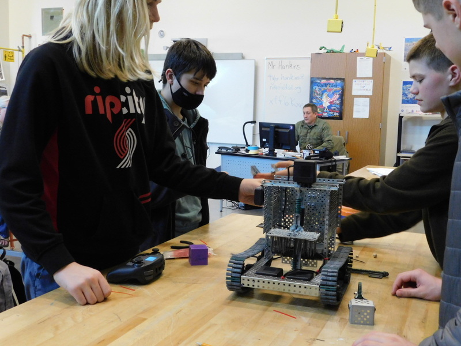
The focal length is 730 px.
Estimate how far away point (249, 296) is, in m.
2.24
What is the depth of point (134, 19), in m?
2.25
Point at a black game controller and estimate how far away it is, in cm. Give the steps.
Pixel: (139, 269)
Endpoints: (107, 279), (164, 260)
Apparent span = √((164 − 107)² + (279 − 260)²) = 60 px
Physical span ≈ 18.8 cm
Depth = focal length × physical span ÷ apparent span = 730 × 18.8 ÷ 60 = 228.7 cm
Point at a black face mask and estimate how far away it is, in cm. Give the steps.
Pixel: (185, 98)
Endpoints: (169, 89), (199, 105)
Apparent span = √((199 − 169)² + (105 − 89)²) = 34 px
Physical span ≈ 14.3 cm
Depth = focal length × physical span ÷ apparent span = 730 × 14.3 ÷ 34 = 307.0 cm
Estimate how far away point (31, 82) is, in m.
2.13
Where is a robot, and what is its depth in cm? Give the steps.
Pixel: (296, 239)
Endpoints: (283, 291), (314, 162)
Apparent span = √((314 − 283)² + (291 − 162)²) = 133 px
Physical span ≈ 41.8 cm
Depth = focal length × physical span ÷ apparent span = 730 × 41.8 ÷ 133 = 229.4 cm
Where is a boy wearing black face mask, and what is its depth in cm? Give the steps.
Pixel: (186, 136)
Endpoints: (174, 236), (190, 39)
Apparent span = √((190 − 174)² + (236 − 39)²) = 198 px
Physical span ≈ 82.9 cm
Depth = focal length × physical span ÷ apparent span = 730 × 82.9 ÷ 198 = 305.6 cm
